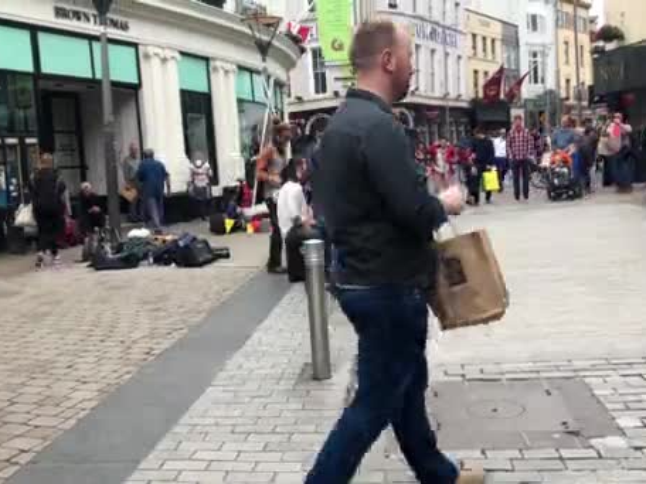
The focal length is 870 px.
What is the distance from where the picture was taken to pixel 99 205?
18.4m

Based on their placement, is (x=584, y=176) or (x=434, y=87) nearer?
(x=584, y=176)

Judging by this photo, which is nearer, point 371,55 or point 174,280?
point 371,55

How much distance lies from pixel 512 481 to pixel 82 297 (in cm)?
703

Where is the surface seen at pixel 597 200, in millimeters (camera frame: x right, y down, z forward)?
(5888, -898, 18744)

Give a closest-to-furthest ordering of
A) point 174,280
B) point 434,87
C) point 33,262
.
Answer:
point 174,280, point 33,262, point 434,87

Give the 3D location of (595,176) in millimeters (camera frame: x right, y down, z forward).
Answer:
(8683, -2099, 27785)

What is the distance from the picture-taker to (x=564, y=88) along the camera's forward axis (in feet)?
246

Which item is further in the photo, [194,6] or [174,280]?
[194,6]

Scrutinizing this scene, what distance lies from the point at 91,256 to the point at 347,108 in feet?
34.7

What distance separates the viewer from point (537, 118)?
67744 millimetres

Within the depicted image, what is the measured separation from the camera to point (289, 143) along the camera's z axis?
41.7 feet

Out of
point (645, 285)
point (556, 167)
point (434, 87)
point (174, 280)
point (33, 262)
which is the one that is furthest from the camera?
point (434, 87)

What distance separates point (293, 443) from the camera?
15.1 feet

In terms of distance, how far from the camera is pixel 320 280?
18.7 feet

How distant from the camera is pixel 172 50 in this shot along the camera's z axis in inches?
842

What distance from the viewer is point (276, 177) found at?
11925 mm

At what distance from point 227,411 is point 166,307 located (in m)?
3.88

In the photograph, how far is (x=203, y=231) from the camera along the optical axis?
1829 cm

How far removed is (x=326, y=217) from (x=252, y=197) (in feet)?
49.4

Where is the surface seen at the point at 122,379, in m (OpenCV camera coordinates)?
(-1.44, 0.99, 6.17)

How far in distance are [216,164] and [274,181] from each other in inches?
498

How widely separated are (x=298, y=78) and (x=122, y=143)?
1021 inches
